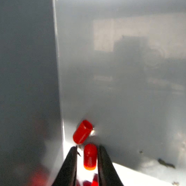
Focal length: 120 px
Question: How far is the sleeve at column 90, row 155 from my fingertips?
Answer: About 0.4 centimeters

